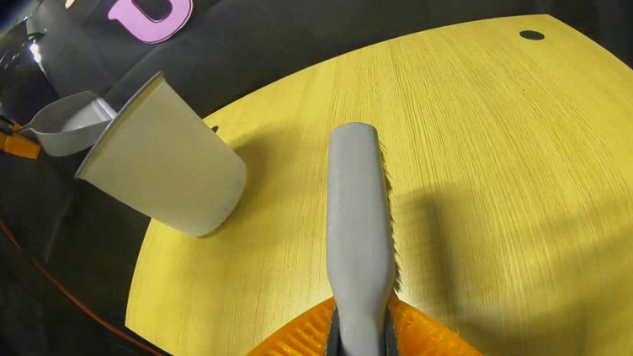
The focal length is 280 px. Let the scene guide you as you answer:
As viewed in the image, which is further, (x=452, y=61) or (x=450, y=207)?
(x=452, y=61)

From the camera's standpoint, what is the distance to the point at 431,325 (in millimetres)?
97

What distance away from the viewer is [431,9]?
518 millimetres

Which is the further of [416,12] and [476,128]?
[416,12]

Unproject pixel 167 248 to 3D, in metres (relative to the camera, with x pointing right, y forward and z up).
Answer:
(-0.303, 0.479, -0.147)

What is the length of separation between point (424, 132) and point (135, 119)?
0.36 metres

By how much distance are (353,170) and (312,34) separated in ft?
2.15

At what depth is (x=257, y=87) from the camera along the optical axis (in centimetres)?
79.2

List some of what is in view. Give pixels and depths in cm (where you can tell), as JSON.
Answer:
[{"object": "bin", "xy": [164, 162], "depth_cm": 32.1}, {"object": "grey broom", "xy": [357, 215], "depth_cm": 13.0}, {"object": "yellow desktop", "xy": [534, 174], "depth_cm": 22.6}, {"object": "dustpan", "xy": [63, 121]}]

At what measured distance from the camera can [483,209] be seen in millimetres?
235

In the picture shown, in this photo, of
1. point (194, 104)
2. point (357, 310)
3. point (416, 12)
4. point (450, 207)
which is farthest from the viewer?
point (194, 104)

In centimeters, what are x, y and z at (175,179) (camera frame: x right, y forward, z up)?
(-19.1, 34.1, 0.3)

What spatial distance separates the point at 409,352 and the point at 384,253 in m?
0.05

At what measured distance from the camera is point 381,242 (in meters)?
0.12

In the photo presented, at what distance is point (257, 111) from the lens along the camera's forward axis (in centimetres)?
64.3

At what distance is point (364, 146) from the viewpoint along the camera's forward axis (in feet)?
0.52

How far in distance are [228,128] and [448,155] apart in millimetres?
537

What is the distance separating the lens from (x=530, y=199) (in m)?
0.21
